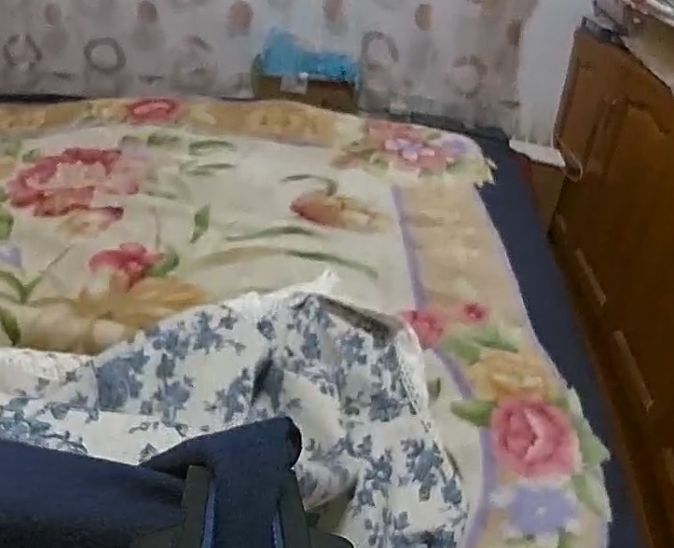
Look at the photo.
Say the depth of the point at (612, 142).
Approximately 60.1 in.
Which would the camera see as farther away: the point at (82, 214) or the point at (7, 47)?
Farther: the point at (7, 47)
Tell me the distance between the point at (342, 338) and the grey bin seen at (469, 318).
This photo doesn't show any grey bin.
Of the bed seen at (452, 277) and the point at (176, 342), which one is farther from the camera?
The bed seen at (452, 277) lies farther out.
